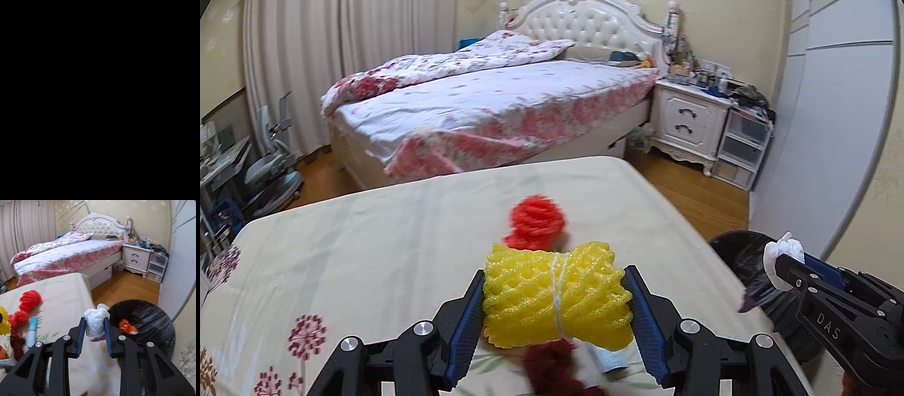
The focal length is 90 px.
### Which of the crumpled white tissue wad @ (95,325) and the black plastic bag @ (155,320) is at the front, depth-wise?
The nearer one is the crumpled white tissue wad.

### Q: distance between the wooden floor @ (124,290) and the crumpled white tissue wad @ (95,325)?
I'd say 51.9 in.

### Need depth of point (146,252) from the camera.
Close to 52.3 in.

